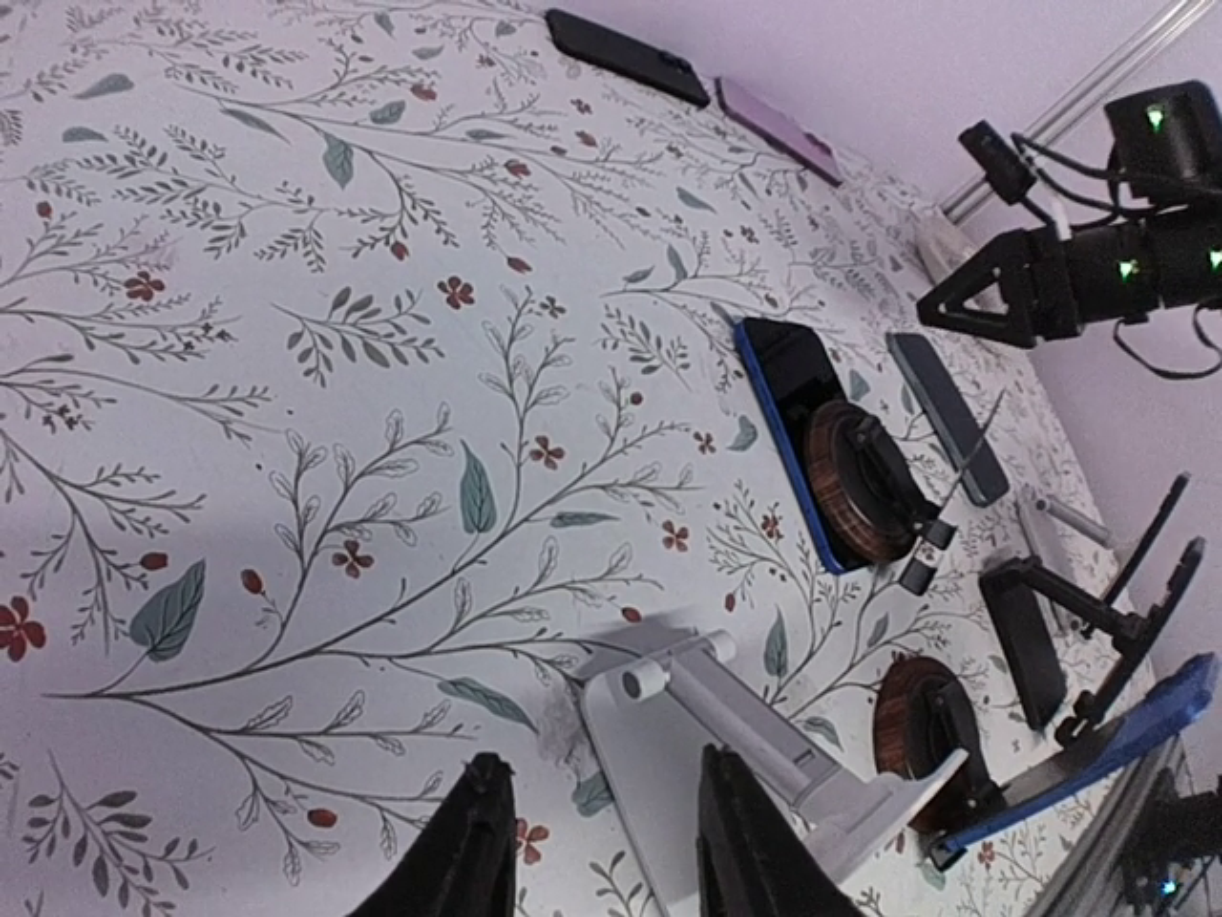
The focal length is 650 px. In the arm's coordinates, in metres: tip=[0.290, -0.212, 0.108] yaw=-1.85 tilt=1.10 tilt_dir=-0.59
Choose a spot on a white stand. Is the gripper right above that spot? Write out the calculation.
White stand: pixel (697, 696)
Spot straight below the gripper: (429, 790)
Offset right in the picture ≈ 0.073 m
Offset up in the picture ≈ 0.032 m
Picture right, in the arm's axes = (cos(yaw), sin(yaw)) = (cos(-1.85), sin(-1.85)) = (-0.276, -0.961)
Picture up, in the arm's axes = (-sin(yaw), cos(yaw)) = (0.961, -0.276)
Move = offset right × picture right + offset up × picture up = 0.073 × (-0.276, -0.961) + 0.032 × (0.961, -0.276) = (0.011, -0.079) m
Goal = tip + move = (0.290, -0.212) + (0.011, -0.079) = (0.301, -0.291) m
Length of the move = √(0.011² + (-0.079)²) = 0.080 m
Lined up (within 0.02 m)? 0.080 ≥ 0.02, so no
